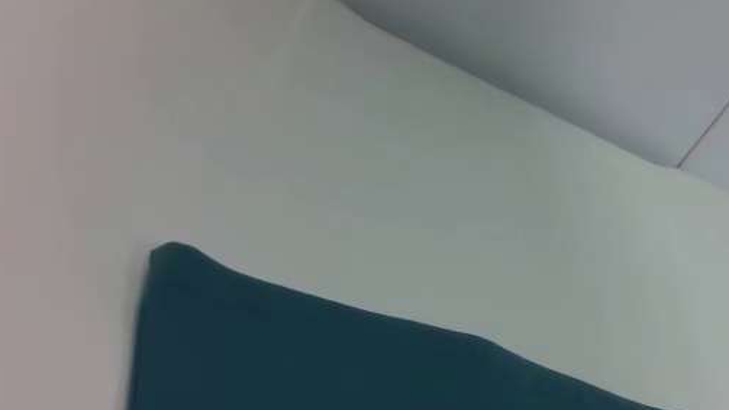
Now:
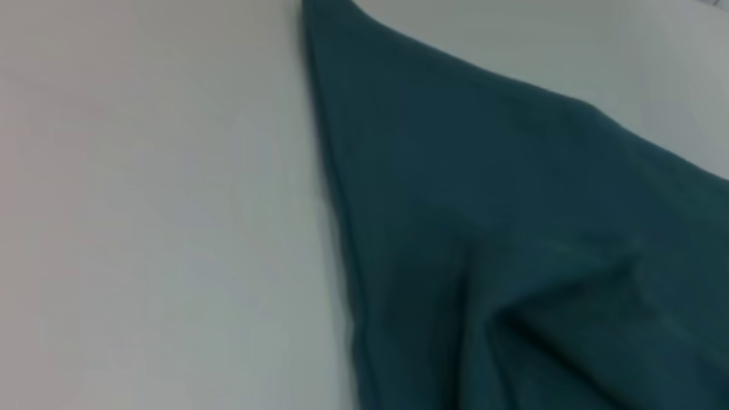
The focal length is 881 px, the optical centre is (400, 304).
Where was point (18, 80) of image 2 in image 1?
out of view
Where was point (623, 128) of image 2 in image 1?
[528, 359]
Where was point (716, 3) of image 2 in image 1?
[681, 165]
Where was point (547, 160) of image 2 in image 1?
out of view
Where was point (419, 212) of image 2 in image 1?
out of view
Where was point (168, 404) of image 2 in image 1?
out of view
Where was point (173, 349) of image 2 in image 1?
out of view
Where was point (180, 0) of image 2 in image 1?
out of view
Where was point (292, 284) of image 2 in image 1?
out of view
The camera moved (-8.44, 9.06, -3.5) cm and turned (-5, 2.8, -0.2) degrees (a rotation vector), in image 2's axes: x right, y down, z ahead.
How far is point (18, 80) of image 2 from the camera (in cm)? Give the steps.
Match in image 1: out of view, so can't triangulate
Estimated depth ≈ 28.4 cm
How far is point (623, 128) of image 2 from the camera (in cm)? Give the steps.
Match in image 1: (528, 359)
Lens distortion: small
With the camera's turn undone = (528, 359) rotated by (5, -2.8, 0.2) degrees = (484, 282)
Disparity in y = 282 - 128 = 154 px
Pixels from centre = 282 - 304 = -22 px
Depth = (focal length × move down - pixels from centre × move ahead) / disparity = (881 × 9.06 - (-22) × (-3.5)) / 154 = (7981.86 - 77) / 154 = 7904.86 / 154 = 51.3 cm
